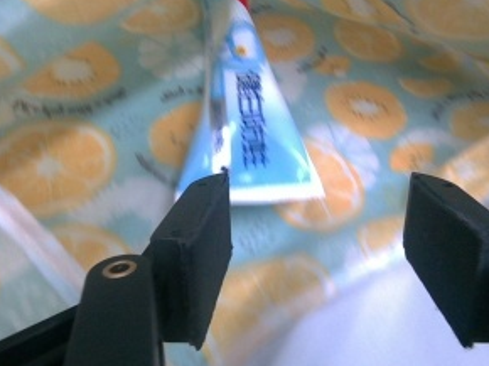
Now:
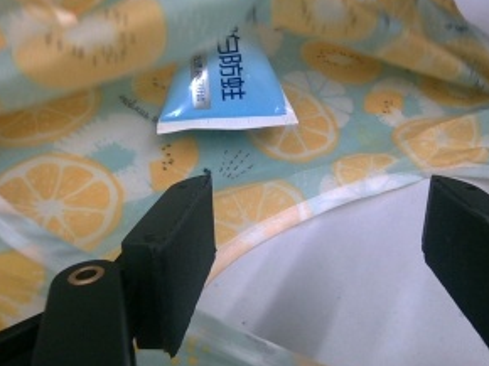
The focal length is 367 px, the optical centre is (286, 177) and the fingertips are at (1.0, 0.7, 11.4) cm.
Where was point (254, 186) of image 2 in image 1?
[275, 264]
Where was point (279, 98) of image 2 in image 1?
[304, 164]
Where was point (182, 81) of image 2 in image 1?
[202, 138]
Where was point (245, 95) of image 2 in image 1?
[268, 163]
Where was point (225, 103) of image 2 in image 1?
[247, 171]
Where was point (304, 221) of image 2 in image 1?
[329, 302]
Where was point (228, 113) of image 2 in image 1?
[250, 183]
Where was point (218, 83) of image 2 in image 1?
[240, 148]
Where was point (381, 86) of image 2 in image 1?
[408, 138]
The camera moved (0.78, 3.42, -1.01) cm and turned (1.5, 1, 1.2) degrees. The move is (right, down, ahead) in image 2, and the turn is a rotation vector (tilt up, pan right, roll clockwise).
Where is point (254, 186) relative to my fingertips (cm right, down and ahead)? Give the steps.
Same point in image 1: (275, 264)
Lens distortion: small
With the camera's turn undone = (275, 264) rotated by (-1.5, -1, -1.2) degrees = (270, 275)
Parallax in y = 275 - 186 = 89 px
Pixels from centre = 275 - 177 = 98 px
Depth = (focal length * move down - pixels from centre * move ahead) / parallax = (367 * 3.42 - 98 * (-1.01)) / 89 = (1255.14 - (-98.98)) / 89 = 1354.12 / 89 = 15.2 cm
Right of the camera = (x - centre x) * depth / focal length = (254 - 286) * 15.2 / 367 = -1.3 cm
Down from the camera = (y - centre y) * depth / focal length = (186 - 177) * 15.2 / 367 = 0.4 cm
Offset = (right, down, depth) - fingertips = (-1.3, 0.4, 15.2) - (1.0, 0.7, 11.4) = (-2.3, -0.3, 3.8) cm
Would the fingertips close on that exact spot? no
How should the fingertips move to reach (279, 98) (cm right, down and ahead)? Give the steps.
Same point in image 1: (304, 164)
Lens distortion: small
With the camera's turn undone = (304, 164) rotated by (-1.5, -1, -1.2) degrees = (297, 173)
Parallax in y = 173 - 98 = 75 px
Pixels from centre = 173 - 177 = -4 px
Depth = (focal length * move down - pixels from centre * move ahead) / parallax = (367 * 3.42 - (-4) * (-1.01)) / 75 = (1255.14 - 4.04) / 75 = 1251.1 / 75 = 16.7 cm
Right of the camera = (x - centre x) * depth / focal length = (279 - 286) * 16.7 / 367 = -0.3 cm
Down from the camera = (y - centre y) * depth / focal length = (98 - 177) * 16.7 / 367 = -3.6 cm
Offset = (right, down, depth) - fingertips = (-0.3, -3.6, 16.7) - (1.0, 0.7, 11.4) = (-1.3, -4.3, 5.3) cm
Would the fingertips close on that exact spot? no
